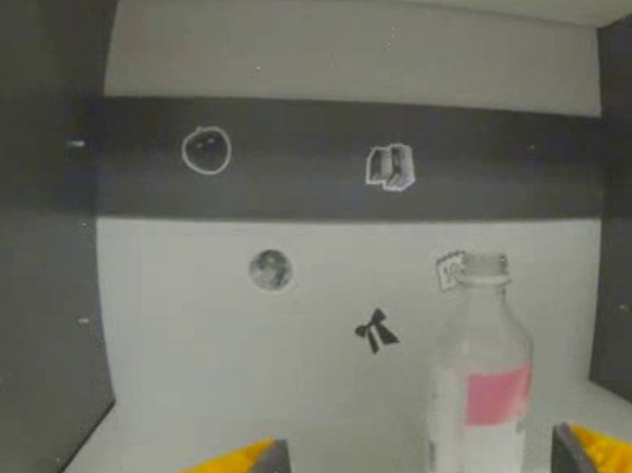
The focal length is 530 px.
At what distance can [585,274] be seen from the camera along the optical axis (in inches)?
19.12

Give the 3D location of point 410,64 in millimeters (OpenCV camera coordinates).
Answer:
(86, -184, 459)

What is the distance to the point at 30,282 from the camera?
12.71 inches

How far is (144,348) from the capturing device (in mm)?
475

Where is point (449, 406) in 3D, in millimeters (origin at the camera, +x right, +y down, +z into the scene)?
(71, 111, 274)

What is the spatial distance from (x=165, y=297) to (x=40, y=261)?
0.150 metres

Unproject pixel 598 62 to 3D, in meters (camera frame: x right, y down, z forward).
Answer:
(0.296, -0.207, 0.465)

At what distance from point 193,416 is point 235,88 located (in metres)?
0.351

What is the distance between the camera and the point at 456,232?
475mm

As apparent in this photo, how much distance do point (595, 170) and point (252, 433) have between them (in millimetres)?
446

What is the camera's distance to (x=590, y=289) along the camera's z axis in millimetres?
488

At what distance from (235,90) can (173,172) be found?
10.1 cm

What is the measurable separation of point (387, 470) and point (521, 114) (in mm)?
388

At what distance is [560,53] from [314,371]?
0.440 meters

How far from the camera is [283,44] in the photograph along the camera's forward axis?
45.4 cm

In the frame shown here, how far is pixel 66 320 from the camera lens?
15.10 inches

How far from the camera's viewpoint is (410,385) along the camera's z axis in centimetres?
48.6

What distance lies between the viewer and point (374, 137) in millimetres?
464
